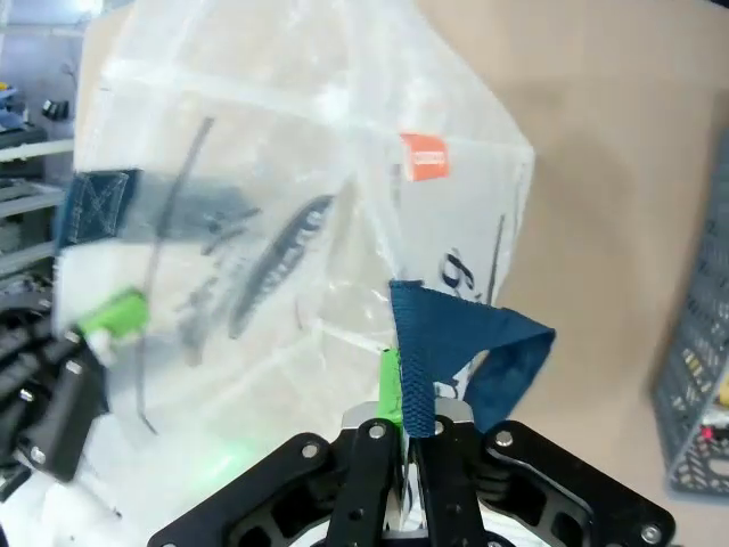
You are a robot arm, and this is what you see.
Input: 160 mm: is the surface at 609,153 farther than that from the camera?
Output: yes
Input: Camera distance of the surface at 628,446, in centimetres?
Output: 35.4 cm, roughly.
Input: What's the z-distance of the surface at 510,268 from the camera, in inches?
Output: It's roughly 14.1 in from the lens.
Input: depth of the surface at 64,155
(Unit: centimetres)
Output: I'd say 178.9 cm.
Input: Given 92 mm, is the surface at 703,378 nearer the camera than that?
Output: no
